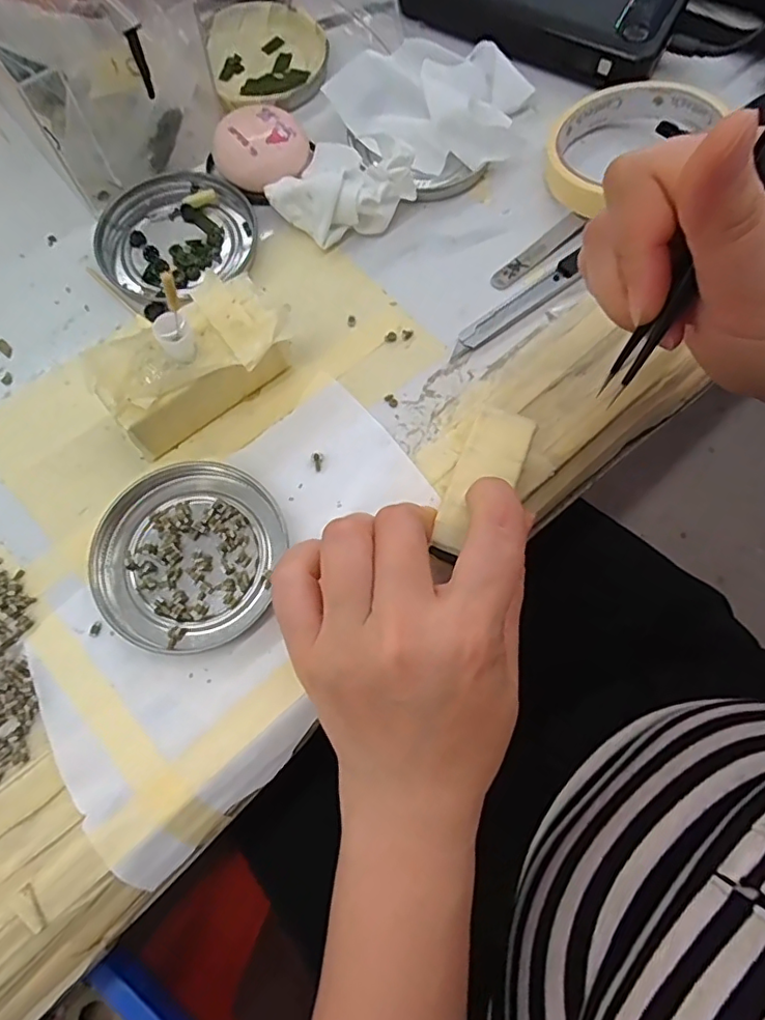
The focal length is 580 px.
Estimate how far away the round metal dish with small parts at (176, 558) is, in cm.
24.3
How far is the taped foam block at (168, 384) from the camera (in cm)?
25.4
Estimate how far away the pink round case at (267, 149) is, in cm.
30.3
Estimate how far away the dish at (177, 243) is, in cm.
29.8
